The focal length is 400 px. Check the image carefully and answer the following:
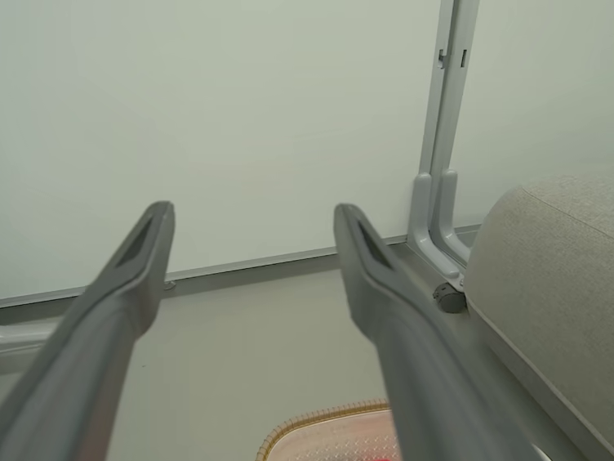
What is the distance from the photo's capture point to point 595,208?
0.568 meters

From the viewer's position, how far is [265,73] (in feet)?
2.312

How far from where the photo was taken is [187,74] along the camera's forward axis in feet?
2.150

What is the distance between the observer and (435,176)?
0.947 metres

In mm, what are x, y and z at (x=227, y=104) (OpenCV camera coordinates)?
(-143, -230, 705)

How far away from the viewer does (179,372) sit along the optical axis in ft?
2.345

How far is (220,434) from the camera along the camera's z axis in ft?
2.054

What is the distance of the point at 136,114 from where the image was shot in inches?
25.75

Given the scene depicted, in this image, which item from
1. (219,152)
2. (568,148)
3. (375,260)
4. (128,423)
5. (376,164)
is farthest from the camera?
(568,148)

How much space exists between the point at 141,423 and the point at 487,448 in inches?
27.22

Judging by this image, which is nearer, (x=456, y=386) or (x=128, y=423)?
(x=456, y=386)

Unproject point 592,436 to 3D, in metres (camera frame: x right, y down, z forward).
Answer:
(0.345, 0.250, 0.552)

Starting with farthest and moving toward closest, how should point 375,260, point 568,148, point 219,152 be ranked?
point 568,148
point 219,152
point 375,260

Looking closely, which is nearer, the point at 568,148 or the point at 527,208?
the point at 527,208

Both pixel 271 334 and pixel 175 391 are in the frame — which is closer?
pixel 175 391

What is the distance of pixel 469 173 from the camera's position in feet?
3.204

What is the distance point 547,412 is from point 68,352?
72.0 cm

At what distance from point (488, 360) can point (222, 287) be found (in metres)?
0.535

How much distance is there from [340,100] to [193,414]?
0.617 meters

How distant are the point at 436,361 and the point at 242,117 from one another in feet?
2.319

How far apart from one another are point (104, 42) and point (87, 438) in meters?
0.688

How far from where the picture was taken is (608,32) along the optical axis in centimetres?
92.6

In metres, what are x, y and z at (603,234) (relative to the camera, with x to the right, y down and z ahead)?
(0.355, 0.004, 0.537)
